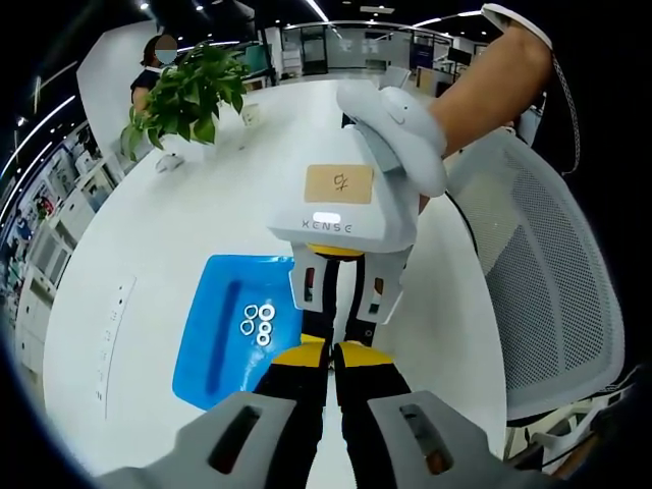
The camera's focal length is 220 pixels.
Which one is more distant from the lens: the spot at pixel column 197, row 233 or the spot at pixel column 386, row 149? The spot at pixel column 197, row 233.
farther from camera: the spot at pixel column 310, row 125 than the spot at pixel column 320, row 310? Yep.
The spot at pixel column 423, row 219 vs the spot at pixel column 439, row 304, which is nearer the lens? The spot at pixel column 439, row 304.
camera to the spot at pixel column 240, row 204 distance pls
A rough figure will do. 365 mm.
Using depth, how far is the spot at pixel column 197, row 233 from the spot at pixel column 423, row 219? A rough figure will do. 381 mm.
